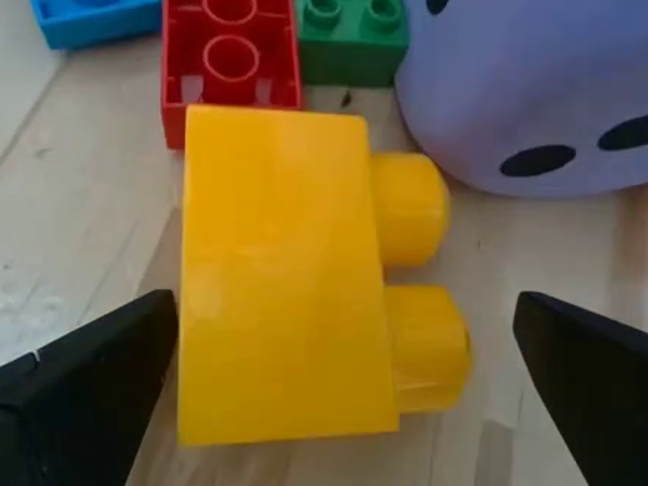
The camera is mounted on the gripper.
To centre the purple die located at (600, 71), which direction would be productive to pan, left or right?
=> right
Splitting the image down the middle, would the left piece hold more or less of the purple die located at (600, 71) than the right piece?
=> less
